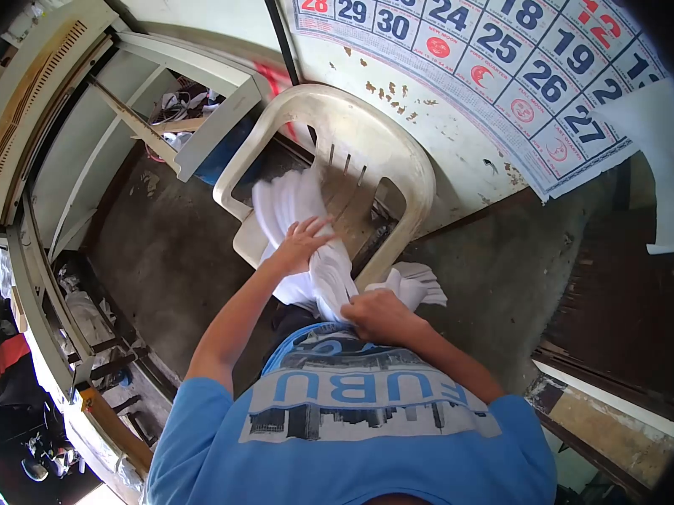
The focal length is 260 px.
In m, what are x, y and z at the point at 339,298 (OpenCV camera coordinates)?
(0.005, 0.078, 0.439)

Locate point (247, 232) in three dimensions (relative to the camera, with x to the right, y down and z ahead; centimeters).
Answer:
(-31.8, -7.4, 88.4)

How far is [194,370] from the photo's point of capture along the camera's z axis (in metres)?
0.281

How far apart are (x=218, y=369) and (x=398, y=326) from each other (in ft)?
0.852

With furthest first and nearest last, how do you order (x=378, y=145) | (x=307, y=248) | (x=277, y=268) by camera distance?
(x=378, y=145), (x=307, y=248), (x=277, y=268)

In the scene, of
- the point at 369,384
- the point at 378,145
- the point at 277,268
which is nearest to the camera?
the point at 369,384

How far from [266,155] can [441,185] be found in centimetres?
106.7

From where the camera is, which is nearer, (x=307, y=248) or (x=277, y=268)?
(x=277, y=268)

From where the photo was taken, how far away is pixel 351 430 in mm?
186

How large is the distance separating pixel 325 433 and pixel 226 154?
104.2cm

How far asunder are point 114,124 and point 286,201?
74.9 centimetres

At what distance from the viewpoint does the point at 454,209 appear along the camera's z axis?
27.89 inches

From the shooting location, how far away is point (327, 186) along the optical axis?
918 mm

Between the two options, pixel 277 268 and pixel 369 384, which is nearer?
pixel 369 384

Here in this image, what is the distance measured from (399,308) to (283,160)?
3.921 ft

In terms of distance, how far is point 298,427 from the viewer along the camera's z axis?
0.183 m

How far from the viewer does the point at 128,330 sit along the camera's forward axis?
1.270 metres

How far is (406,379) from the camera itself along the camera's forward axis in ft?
0.799

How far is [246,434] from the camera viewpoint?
0.566 ft

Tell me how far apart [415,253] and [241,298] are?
3.498 ft

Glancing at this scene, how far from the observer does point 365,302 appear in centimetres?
36.8

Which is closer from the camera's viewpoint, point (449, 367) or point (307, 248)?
point (449, 367)

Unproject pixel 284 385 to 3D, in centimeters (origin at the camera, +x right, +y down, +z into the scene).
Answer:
(-5.2, 13.4, 23.4)
